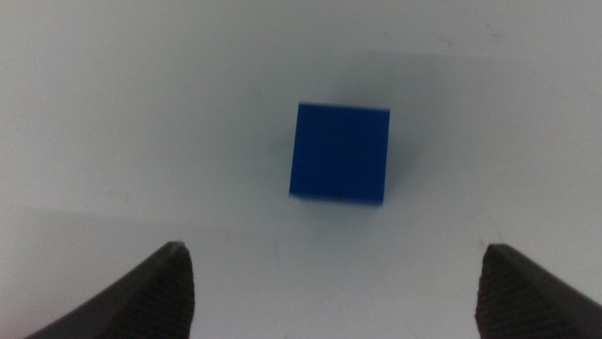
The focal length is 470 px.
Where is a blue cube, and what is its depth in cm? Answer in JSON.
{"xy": [338, 164], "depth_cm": 25.4}
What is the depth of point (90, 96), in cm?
33.2
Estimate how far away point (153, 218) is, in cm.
31.3
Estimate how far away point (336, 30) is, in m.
0.32
